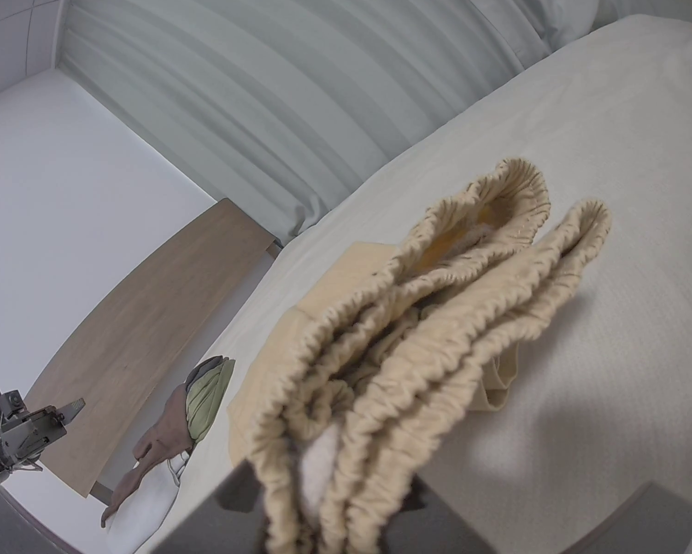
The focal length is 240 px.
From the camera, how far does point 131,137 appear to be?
1001 millimetres

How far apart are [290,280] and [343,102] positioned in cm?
72.9

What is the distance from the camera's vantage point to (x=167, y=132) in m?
0.987

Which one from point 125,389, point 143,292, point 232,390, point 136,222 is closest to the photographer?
point 232,390

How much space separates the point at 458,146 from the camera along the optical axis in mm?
428

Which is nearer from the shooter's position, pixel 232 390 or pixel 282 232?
pixel 232 390

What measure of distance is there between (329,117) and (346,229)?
23.43 inches

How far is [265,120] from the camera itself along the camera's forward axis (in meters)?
0.935

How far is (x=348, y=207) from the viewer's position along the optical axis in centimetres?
82.4

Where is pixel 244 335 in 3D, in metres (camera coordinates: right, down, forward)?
(-0.259, 0.149, 0.568)

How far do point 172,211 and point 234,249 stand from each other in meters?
0.410

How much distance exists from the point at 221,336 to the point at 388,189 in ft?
2.449

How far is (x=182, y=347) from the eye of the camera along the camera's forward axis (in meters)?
0.803

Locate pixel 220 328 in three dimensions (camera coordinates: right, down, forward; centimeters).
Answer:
(-55.4, 22.5, 95.8)

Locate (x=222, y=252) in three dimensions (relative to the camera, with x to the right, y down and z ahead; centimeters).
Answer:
(-61.3, -13.0, 110.0)

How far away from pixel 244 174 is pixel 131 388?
1.090 metres

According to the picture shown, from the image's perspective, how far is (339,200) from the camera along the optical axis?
3.683 feet

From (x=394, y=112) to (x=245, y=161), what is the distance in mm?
729

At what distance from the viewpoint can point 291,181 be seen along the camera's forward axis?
3.677ft

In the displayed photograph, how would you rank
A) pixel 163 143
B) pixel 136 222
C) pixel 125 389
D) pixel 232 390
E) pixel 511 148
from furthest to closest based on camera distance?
1. pixel 163 143
2. pixel 136 222
3. pixel 125 389
4. pixel 232 390
5. pixel 511 148

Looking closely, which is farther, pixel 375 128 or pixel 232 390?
pixel 375 128

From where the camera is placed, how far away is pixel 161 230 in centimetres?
97.9

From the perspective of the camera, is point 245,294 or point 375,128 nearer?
point 375,128
